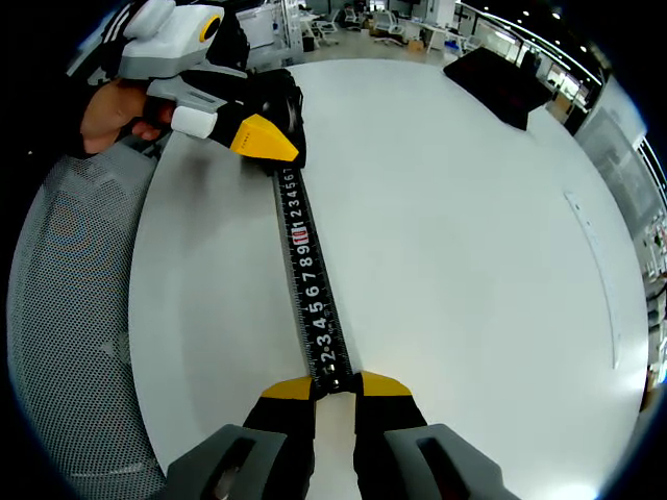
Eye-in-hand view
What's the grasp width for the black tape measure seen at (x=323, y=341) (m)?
0.021 metres.
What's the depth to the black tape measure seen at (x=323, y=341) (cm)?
11.4 centimetres.
